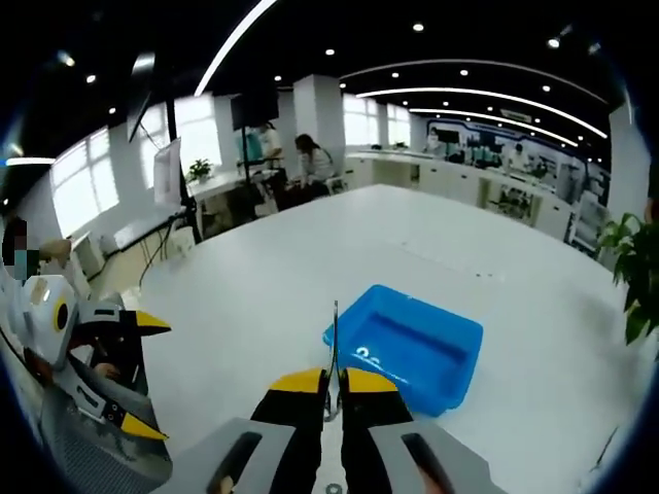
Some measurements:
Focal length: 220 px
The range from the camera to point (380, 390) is 7.7 centimetres.
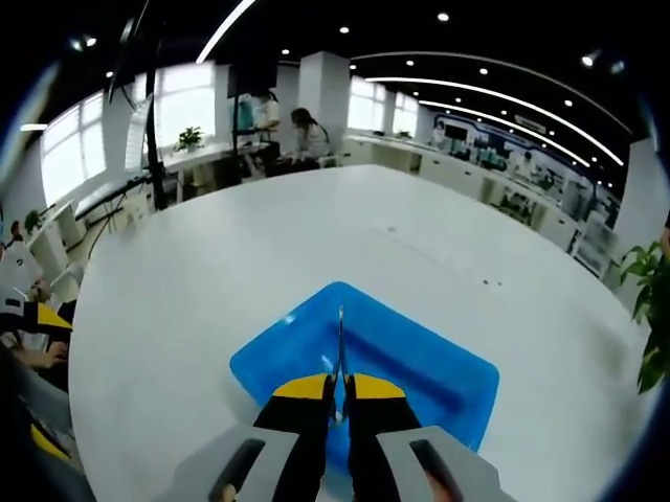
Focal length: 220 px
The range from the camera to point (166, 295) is 22.8 centimetres.
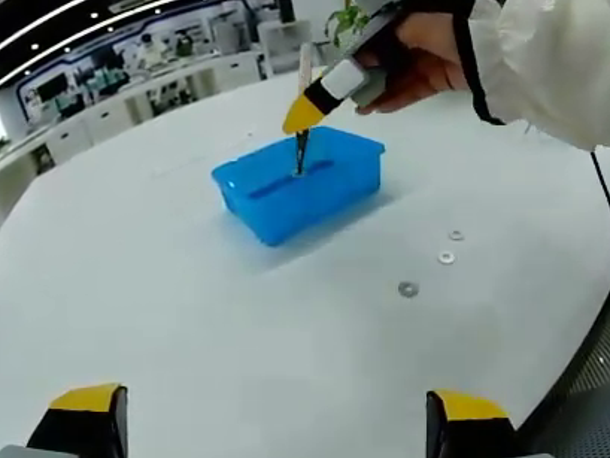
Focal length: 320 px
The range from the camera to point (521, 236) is 26.1 centimetres.
